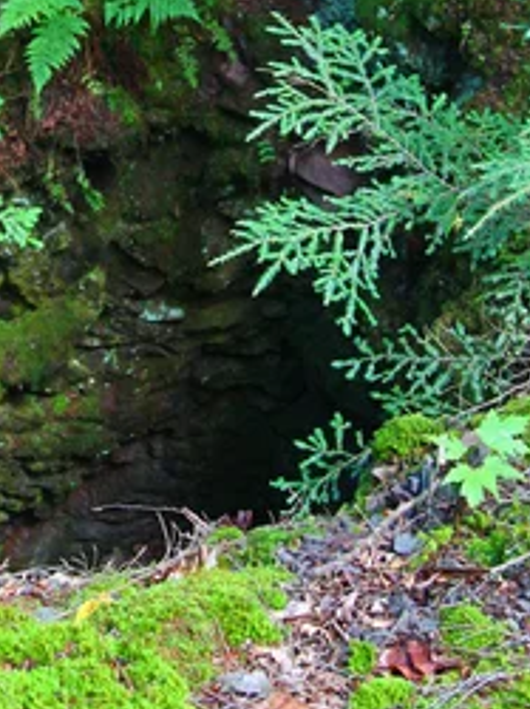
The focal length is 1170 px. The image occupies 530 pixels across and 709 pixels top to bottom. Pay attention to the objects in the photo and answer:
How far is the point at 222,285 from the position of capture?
281 inches

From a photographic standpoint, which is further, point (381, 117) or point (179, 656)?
point (381, 117)

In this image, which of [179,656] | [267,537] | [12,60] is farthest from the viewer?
[12,60]

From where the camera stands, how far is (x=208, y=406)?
7.56 meters

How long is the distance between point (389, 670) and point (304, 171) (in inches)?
166

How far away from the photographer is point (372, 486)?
355 centimetres

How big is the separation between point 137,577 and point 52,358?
3.40 m

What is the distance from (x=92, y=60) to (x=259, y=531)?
11.1 ft

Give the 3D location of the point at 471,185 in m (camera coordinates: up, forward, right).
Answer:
(0.55, 3.82, 0.67)

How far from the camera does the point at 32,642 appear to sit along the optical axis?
8.71 ft

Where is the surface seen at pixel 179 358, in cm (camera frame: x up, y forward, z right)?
(-2, 732, -53)

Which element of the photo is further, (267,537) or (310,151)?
(310,151)

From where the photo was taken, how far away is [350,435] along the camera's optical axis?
7.48m

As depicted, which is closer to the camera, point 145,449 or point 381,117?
point 381,117

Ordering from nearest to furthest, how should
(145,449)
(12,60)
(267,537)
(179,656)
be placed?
(179,656)
(267,537)
(12,60)
(145,449)

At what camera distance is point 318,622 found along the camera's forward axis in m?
2.94

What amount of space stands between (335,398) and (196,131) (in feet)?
5.99

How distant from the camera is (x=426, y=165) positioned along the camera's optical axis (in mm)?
4058

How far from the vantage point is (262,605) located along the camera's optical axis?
2.97 metres

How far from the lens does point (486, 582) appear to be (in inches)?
113

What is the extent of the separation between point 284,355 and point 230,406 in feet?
1.58

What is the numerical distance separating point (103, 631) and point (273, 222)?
5.32 feet

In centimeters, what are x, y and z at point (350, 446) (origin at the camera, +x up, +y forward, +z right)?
(-54, 739, 51)
